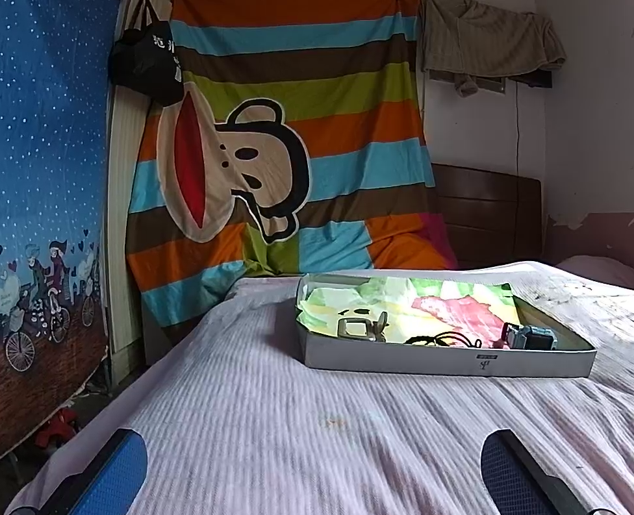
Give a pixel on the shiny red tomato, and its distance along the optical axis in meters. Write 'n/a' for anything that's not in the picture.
n/a

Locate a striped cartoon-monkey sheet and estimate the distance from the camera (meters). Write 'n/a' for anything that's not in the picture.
[269, 166], 1.672 m

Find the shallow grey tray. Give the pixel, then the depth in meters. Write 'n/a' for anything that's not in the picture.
[445, 363], 0.362 m

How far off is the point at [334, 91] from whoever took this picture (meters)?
1.760 m

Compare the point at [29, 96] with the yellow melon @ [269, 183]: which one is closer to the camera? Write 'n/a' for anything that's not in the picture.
n/a

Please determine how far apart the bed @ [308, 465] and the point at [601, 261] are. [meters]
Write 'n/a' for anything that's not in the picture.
1.507 m

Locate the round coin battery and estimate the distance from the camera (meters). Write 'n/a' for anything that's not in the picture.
n/a

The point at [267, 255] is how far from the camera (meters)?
1.514 m

